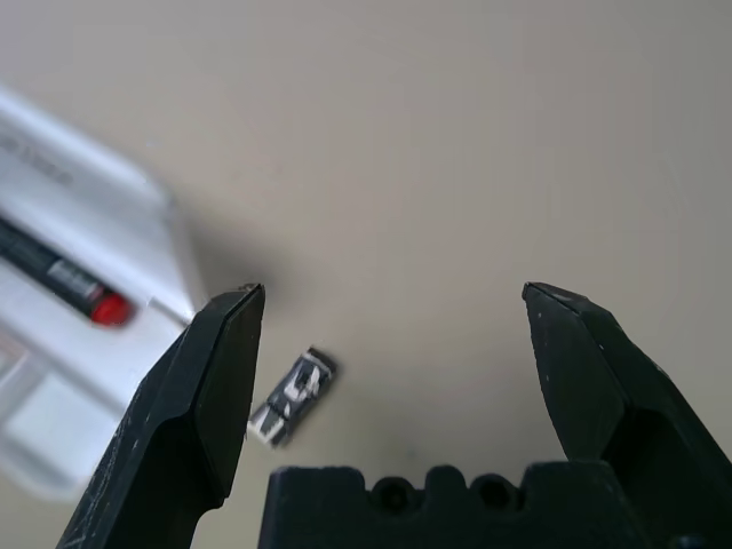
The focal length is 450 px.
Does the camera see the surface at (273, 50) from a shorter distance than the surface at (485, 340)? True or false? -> false
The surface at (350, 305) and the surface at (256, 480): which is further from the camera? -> the surface at (350, 305)
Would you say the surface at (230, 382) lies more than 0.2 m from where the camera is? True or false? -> false
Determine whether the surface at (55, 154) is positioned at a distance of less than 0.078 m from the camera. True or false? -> false
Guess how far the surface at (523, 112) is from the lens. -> 0.278 m
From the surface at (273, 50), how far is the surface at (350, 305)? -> 0.184 m
